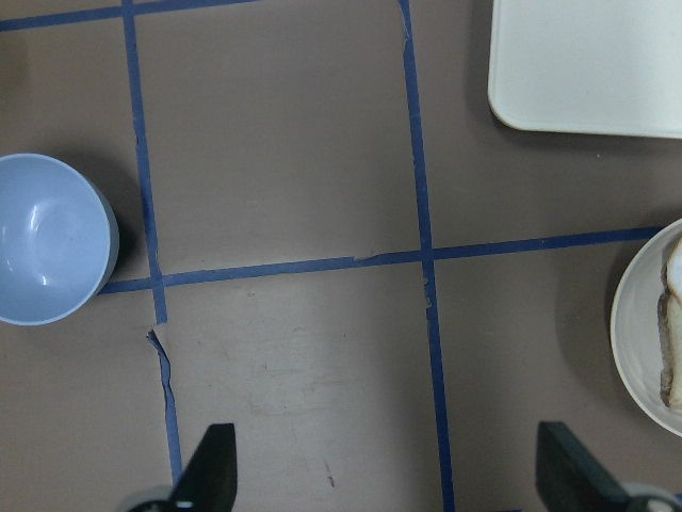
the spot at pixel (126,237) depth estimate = 44.0 cm.
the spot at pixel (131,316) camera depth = 44.2 cm.
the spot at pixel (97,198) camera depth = 38.7 cm.
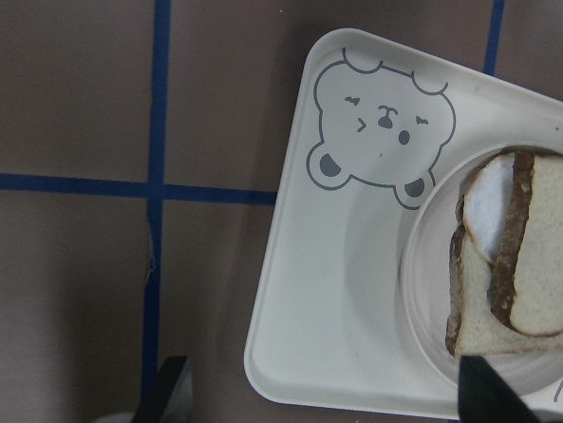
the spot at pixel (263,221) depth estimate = 30.6 cm.
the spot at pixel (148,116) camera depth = 28.2 cm.
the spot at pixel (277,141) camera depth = 30.3 cm.
